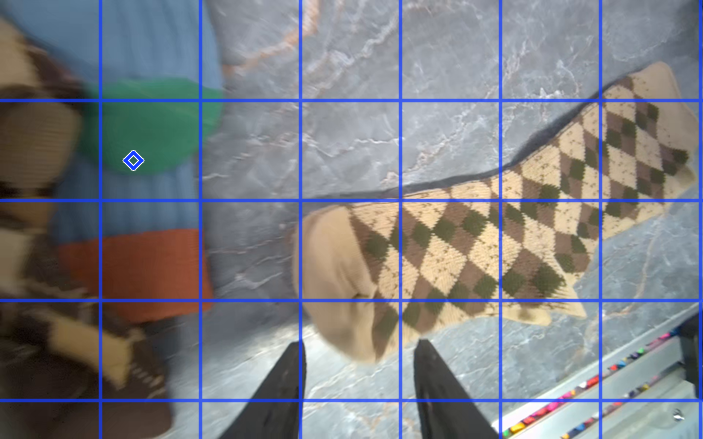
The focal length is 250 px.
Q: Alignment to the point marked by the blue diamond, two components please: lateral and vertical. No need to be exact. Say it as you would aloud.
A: four inches to the left / two inches up
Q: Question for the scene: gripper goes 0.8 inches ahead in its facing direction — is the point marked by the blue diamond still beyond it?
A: yes
